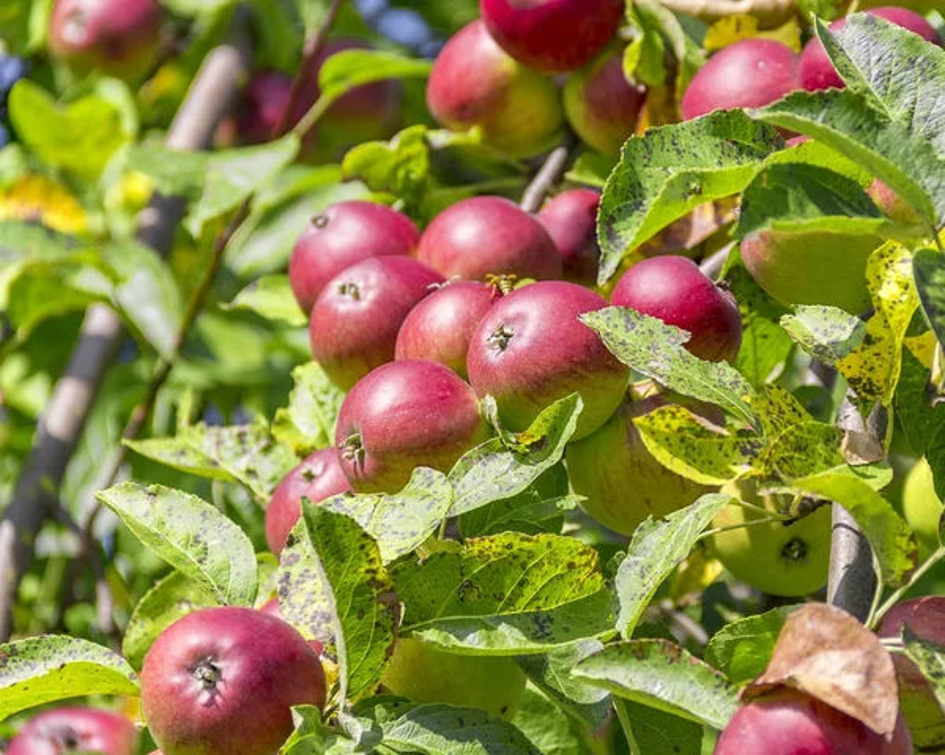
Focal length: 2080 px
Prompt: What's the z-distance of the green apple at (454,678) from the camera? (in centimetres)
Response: 87.2 centimetres.

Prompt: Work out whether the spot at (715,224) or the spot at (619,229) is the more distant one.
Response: The spot at (715,224).

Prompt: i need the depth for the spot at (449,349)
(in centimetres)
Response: 94.5 centimetres.

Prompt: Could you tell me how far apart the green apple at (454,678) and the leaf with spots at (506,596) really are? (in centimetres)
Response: 5.9 centimetres.

